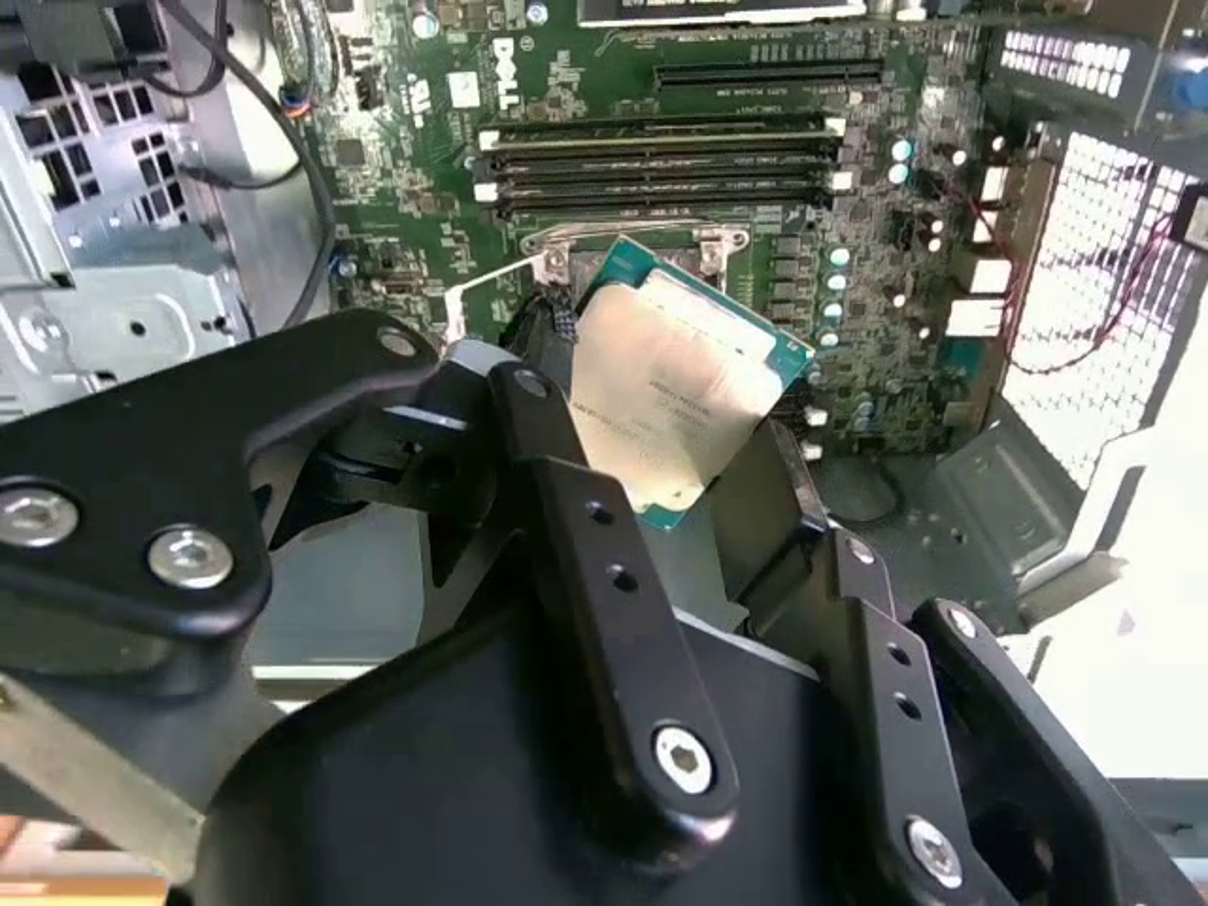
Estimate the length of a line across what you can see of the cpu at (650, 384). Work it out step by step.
Physical size ≈ 4.2 cm
Edges: (576, 340), (744, 441)
Size in pixels = √((744 − 576)² + (441 − 340)²) = 196 px
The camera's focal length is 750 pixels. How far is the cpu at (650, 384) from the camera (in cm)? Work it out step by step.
Depth = focal length × physical size / size in pixels = 750 × 4.2 / 196 = 16.1 cm
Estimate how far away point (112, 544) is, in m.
0.06
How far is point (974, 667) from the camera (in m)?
0.11
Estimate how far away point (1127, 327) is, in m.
0.24
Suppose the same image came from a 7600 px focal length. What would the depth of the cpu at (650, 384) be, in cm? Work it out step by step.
Depth = focal length × physical size / size in pixels = 7600 × 4.2 / 196 = 162.9 cm
